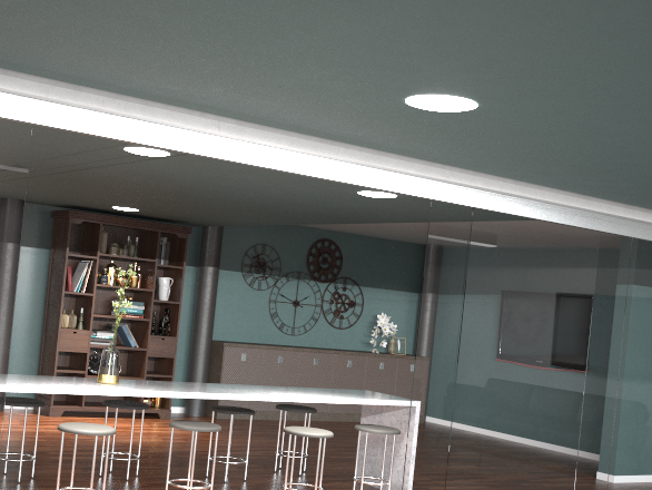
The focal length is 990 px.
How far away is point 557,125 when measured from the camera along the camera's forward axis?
3611 mm

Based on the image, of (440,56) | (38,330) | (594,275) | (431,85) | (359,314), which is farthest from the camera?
(359,314)

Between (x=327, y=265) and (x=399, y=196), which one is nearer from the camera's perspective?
(x=399, y=196)

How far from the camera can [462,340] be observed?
16.4 ft

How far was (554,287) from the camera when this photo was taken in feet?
17.7

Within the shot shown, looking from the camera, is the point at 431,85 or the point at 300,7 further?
the point at 431,85

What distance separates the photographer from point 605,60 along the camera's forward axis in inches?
107

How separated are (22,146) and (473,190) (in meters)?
2.31

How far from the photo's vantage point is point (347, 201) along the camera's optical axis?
6719mm

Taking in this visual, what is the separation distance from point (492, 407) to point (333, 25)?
3.02 meters

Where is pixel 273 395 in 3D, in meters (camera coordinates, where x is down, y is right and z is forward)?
(0.98, -0.34, 6.35)

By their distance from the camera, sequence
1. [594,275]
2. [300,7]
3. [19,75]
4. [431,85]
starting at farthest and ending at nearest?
[594,275], [19,75], [431,85], [300,7]

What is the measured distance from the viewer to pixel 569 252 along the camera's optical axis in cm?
547

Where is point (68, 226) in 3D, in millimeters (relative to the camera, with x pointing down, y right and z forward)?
(-177, -2463, 9335)

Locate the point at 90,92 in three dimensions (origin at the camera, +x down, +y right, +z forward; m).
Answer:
(-0.57, -0.89, 3.73)

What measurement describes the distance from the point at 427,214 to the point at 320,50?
4296 mm

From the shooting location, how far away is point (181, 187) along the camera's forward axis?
270 inches

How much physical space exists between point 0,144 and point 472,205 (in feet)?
7.84

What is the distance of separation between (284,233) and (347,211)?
4.06 metres

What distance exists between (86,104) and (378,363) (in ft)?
27.5

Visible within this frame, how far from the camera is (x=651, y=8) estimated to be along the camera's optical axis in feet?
7.43

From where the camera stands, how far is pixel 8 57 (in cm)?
331

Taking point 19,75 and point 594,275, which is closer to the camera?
point 19,75
